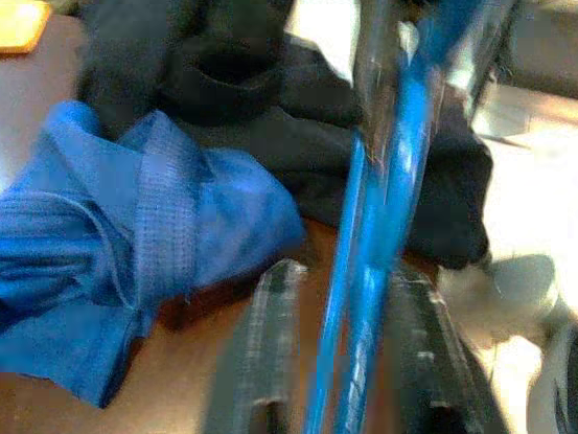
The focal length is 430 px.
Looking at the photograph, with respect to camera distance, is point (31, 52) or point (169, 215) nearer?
point (169, 215)

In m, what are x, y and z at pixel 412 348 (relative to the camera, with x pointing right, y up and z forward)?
(0.022, -0.024, 0.076)

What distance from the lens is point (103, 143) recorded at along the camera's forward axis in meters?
0.28

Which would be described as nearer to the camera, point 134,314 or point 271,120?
point 134,314

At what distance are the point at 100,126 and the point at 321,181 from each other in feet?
0.57

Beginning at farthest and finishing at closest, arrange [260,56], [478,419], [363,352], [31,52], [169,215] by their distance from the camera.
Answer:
[31,52] → [260,56] → [169,215] → [363,352] → [478,419]

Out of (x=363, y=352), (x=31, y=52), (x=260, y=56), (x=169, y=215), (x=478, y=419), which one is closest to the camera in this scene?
(x=478, y=419)

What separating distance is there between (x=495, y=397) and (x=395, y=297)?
0.087 feet

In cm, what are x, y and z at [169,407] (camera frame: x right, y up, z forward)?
(-7.5, -11.9, 26.7)

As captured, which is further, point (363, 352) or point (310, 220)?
point (310, 220)

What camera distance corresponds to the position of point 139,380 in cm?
27.5

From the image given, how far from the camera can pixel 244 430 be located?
61 mm

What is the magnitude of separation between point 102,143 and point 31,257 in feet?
0.26

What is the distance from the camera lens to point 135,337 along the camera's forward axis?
0.924 feet

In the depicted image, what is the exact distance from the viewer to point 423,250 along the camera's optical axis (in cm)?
33.4

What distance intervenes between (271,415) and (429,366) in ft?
0.09

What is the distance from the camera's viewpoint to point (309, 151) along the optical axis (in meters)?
0.33

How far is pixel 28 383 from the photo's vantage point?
269mm

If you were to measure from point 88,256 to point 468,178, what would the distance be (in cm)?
28.5

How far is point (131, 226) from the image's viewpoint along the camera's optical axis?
0.829 ft

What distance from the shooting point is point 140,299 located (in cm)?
25.3

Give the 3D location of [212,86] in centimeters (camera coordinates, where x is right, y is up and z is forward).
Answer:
(-5.5, 9.3, 30.9)
